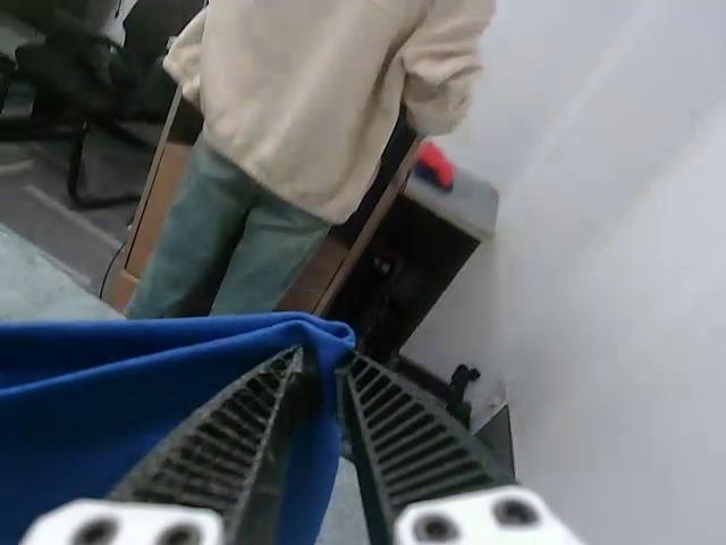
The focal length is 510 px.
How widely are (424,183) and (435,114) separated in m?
0.512

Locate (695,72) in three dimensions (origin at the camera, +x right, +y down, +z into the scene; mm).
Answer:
(868, -497, 1318)

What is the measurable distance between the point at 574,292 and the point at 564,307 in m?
0.051

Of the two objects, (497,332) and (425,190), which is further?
(497,332)

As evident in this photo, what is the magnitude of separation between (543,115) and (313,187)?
0.891 m

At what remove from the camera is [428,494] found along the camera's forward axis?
0.270 ft

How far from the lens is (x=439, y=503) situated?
0.076 metres

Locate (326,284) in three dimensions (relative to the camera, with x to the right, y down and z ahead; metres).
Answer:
(-0.082, 0.048, 1.383)

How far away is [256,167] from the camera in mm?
965

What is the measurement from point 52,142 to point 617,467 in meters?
2.315

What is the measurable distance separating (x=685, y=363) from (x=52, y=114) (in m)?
2.436

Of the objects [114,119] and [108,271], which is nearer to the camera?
[108,271]

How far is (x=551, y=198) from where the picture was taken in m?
1.546

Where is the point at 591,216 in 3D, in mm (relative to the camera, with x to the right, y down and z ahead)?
(671, -143, 1479)

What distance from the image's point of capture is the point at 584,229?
149.1 cm

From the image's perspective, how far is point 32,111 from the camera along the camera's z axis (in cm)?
219.1

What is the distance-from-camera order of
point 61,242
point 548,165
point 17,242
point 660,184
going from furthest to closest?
point 61,242 → point 548,165 → point 660,184 → point 17,242

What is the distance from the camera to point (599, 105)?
4.789 feet

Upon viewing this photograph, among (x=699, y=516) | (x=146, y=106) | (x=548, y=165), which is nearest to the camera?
(x=699, y=516)

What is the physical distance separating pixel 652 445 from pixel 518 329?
0.728 meters

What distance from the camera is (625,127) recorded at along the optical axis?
1.420 m

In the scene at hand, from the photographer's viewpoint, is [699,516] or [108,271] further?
[108,271]

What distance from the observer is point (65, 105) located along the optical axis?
77.99 inches
